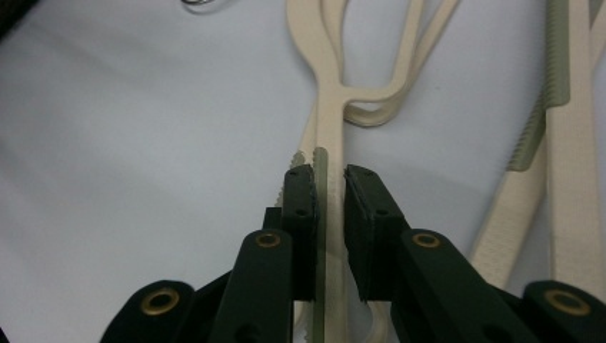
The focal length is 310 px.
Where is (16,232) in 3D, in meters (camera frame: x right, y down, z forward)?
(-0.152, 0.032, 0.164)

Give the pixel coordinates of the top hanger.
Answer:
[328,129]

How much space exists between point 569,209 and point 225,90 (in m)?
0.144

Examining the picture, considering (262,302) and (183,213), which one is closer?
(262,302)

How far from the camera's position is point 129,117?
172 mm

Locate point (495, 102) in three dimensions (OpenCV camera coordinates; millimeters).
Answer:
(75, -27, 120)

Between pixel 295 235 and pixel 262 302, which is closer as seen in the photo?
pixel 262 302

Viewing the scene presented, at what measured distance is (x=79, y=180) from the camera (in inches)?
6.48

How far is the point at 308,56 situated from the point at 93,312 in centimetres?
14.7

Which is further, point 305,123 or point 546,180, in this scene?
point 305,123

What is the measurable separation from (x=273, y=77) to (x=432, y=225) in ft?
0.326

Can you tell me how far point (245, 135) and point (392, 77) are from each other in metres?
0.070

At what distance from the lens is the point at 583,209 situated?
0.079 m

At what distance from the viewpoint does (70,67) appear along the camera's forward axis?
20.3 cm

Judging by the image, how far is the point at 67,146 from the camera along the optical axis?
0.580ft

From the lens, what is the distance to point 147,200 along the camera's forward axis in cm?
14.8

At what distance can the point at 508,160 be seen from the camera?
0.111 m

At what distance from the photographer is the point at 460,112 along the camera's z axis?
0.122 metres
